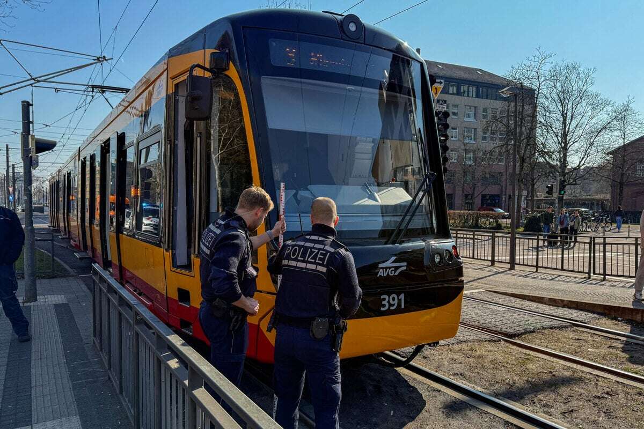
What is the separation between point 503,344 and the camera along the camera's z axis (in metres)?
6.13

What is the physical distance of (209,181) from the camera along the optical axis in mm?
4348

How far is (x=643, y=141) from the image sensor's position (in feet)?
165

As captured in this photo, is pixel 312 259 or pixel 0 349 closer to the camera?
pixel 312 259

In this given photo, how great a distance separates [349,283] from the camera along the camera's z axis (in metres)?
3.06

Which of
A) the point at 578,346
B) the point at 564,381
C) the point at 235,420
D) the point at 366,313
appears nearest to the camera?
the point at 235,420

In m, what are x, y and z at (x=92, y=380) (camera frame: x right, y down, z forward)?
(-2.22, 1.60, 4.70)

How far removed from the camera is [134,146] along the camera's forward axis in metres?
6.34

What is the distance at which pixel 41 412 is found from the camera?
4.00m

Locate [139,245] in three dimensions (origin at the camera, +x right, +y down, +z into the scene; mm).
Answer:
(-2182, 370, 5832)

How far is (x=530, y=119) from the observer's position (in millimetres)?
35750

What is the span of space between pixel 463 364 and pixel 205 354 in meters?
2.94

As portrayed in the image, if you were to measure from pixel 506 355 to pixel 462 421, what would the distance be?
79.5 inches

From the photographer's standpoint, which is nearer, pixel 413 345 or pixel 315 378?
pixel 315 378

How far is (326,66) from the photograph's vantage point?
4.30m

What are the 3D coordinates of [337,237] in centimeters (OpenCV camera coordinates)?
(12, 18, 391)

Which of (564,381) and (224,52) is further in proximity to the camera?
(564,381)

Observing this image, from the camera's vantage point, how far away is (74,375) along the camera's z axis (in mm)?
4820

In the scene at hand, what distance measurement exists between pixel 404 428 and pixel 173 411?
1.91m

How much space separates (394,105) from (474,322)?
4.01 meters

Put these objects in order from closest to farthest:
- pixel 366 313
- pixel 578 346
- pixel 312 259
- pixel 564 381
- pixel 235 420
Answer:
pixel 235 420, pixel 312 259, pixel 366 313, pixel 564 381, pixel 578 346

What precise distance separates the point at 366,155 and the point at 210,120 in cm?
142

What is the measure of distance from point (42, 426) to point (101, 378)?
3.27 ft
